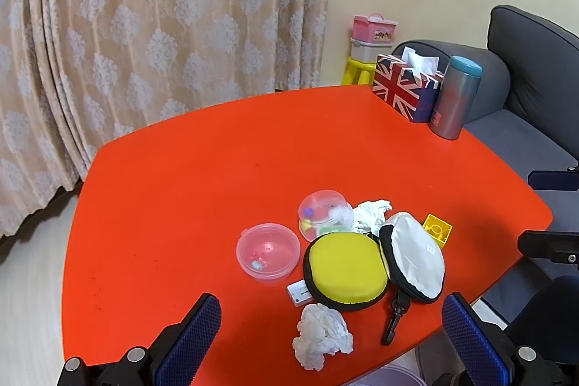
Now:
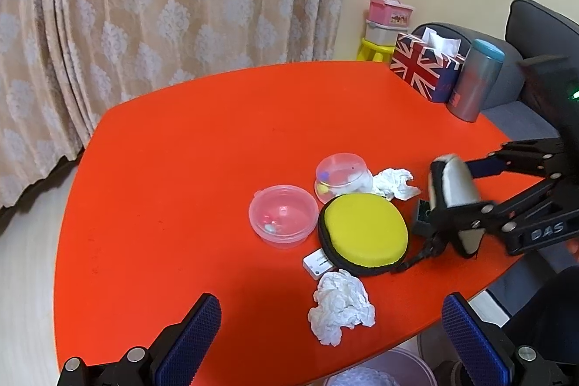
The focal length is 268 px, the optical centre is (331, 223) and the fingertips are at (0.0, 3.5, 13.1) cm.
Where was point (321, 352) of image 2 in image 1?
[307, 376]
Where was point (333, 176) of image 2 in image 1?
[315, 213]
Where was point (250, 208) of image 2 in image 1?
[237, 247]
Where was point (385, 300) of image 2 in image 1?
[363, 328]
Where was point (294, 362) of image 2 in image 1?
out of view
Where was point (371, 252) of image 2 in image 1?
[349, 289]
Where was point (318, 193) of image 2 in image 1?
[302, 229]
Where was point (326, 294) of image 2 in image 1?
[308, 325]
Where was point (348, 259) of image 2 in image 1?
[327, 296]
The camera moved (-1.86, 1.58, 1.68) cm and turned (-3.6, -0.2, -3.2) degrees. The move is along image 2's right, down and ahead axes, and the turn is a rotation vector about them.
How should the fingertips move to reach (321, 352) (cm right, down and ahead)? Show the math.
Match in image 1: (307, 376)
Lens distortion: too large to triangulate
Estimated depth ≈ 18.3 cm
Right of the camera ≈ -0.8 cm
Down from the camera ≈ 9.6 cm
Offset = (right, down, depth) - fingertips = (-0.8, 9.6, 18.3) - (0.0, 3.5, 13.1) = (-0.8, 6.1, 5.2) cm
Between the fingers? no
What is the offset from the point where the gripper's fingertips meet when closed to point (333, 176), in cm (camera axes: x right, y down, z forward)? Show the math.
Match in image 1: (315, 213)
Lens distortion: small
Without the rotation = (315, 213) rotated by (3.6, 0.2, 3.2) degrees = (317, 195)
Shift in y = 195 - 176 = 19 px
Pixels from centre = 195 - 223 = -28 px
Depth = (focal length × move down - pixels from centre × move ahead) / shift = (268 × 1.58 - (-28) × 1.68) / 19 = (423.44 - (-47.04)) / 19 = 470.48 / 19 = 24.8 cm
Right of the camera = (x - centre x) × depth / focal length = (333 - 331) × 24.8 / 268 = 0.2 cm
Down from the camera = (y - centre y) × depth / focal length = (176 - 223) × 24.8 / 268 = -4.3 cm
Offset = (right, down, depth) - fingertips = (0.2, -4.3, 24.8) - (0.0, 3.5, 13.1) = (0.2, -7.8, 11.7) cm
Between the fingers? no
